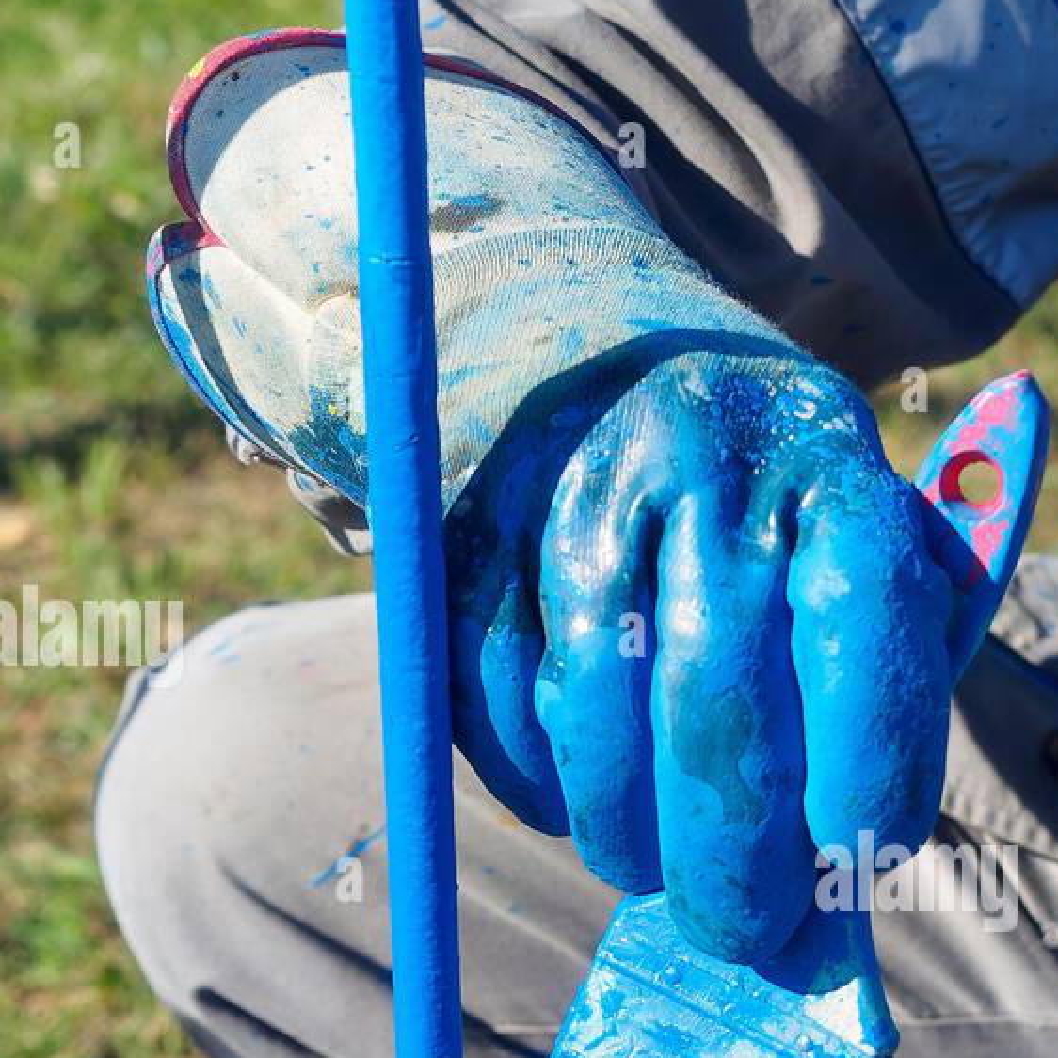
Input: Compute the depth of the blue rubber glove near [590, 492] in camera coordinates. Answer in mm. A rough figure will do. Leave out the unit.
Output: 794
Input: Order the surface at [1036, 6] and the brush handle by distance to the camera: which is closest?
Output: brush handle
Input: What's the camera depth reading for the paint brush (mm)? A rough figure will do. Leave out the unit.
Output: 825
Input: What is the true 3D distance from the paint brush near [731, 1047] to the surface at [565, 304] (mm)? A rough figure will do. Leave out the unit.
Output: 145
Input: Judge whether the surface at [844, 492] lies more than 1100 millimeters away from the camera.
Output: no
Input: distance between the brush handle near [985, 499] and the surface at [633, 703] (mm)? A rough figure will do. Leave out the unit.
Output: 76
